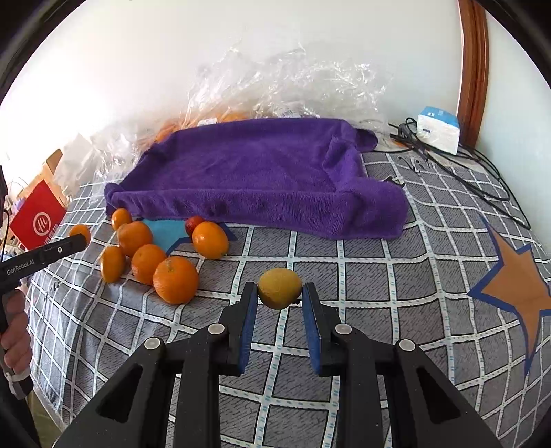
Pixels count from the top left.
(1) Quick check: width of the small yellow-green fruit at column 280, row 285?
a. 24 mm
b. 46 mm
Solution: a
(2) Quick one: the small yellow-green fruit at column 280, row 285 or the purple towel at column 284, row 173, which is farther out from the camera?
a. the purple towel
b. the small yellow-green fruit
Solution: a
